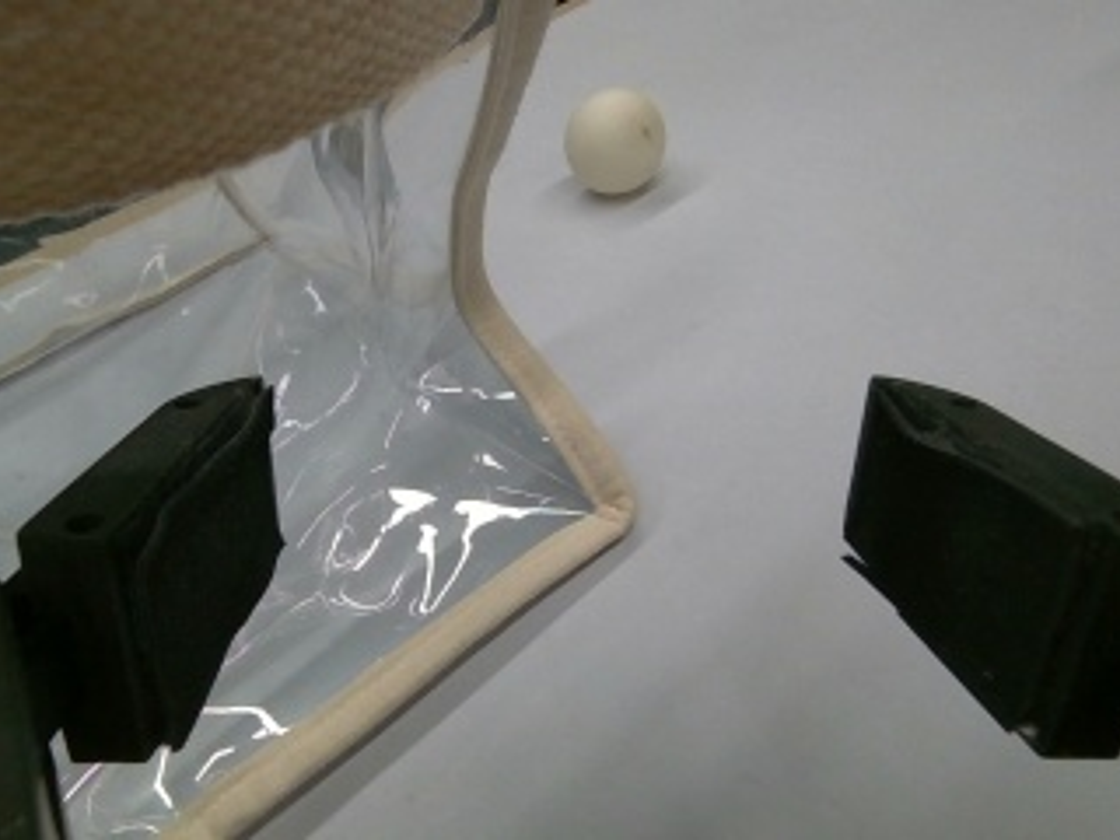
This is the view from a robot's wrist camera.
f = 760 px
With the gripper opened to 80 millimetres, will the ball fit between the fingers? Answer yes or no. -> yes
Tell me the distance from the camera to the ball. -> 289 millimetres
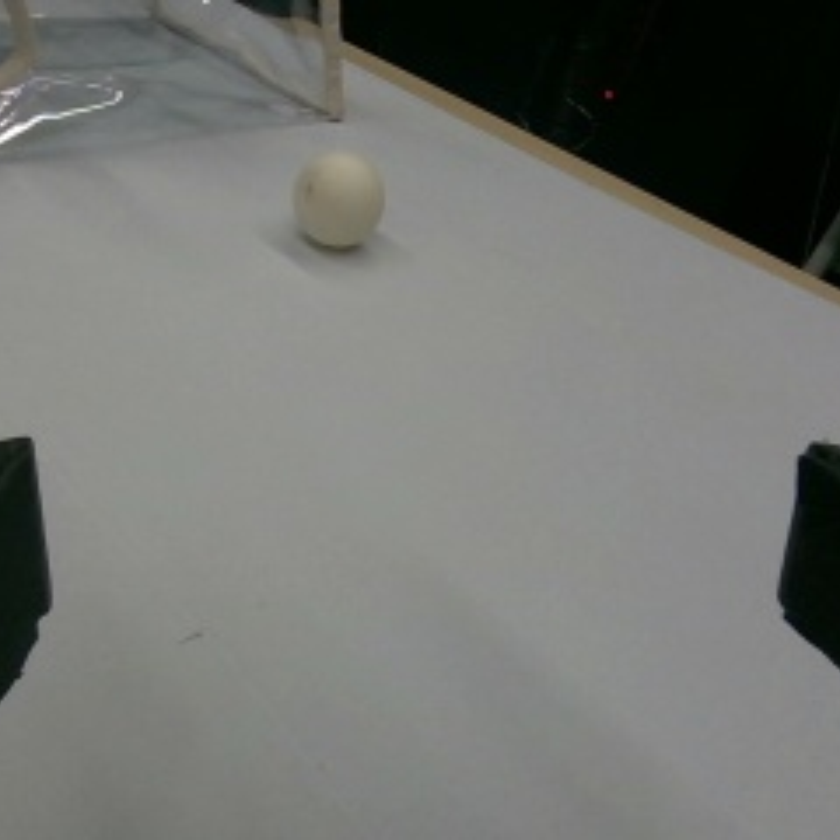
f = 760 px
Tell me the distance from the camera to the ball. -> 313 millimetres
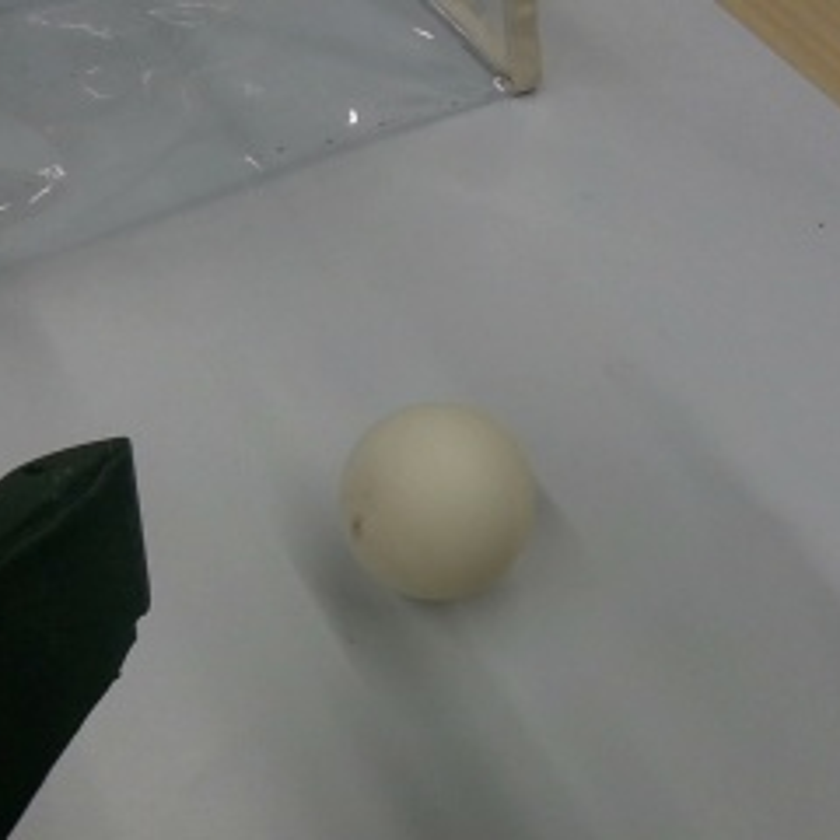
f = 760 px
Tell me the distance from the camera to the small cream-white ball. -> 138 millimetres
